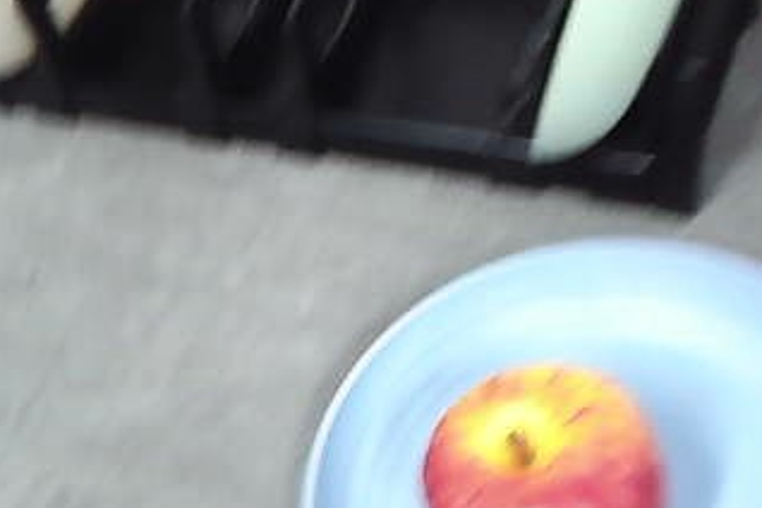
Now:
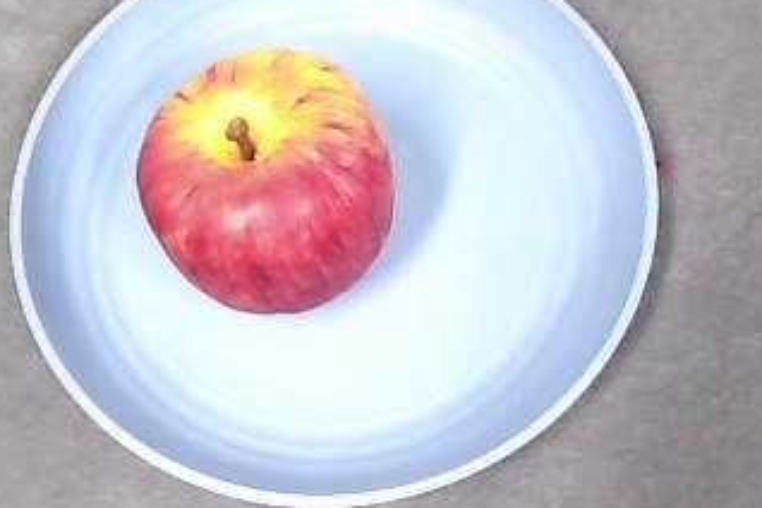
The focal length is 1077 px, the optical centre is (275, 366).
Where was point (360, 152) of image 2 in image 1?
[634, 465]
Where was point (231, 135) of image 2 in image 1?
[511, 443]
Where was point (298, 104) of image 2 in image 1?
[575, 417]
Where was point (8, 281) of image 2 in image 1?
out of view
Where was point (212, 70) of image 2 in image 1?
[493, 381]
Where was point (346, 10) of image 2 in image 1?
[613, 316]
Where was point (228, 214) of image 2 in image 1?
out of view
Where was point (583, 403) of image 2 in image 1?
out of view
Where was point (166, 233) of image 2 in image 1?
out of view
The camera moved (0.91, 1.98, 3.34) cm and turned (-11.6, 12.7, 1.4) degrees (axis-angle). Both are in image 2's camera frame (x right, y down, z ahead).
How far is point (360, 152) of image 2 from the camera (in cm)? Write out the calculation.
In image 1: (634, 465)
Lens distortion: small
Without the rotation = (634, 465) rotated by (11.6, -12.7, -1.4) degrees = (383, 240)
Shift in y = 240 - 152 = 88 px
Pixels from centre = 240 - 366 = -126 px
Depth = (focal length * move down - pixels from centre * move ahead) / shift = (1077 * 1.98 - (-126) * 3.34) / 88 = (2132.46 - (-420.84)) / 88 = 2553.3 / 88 = 29.0 cm
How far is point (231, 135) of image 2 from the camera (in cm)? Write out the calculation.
In image 1: (511, 443)
Lens distortion: small
Without the rotation = (511, 443) rotated by (11.6, -12.7, -1.4) degrees = (268, 221)
Shift in y = 221 - 135 = 86 px
Pixels from centre = 221 - 366 = -145 px
Depth = (focal length * move down - pixels from centre * move ahead) / shift = (1077 * 1.98 - (-145) * 3.34) / 86 = (2132.46 - (-484.3)) / 86 = 2616.76 / 86 = 30.4 cm
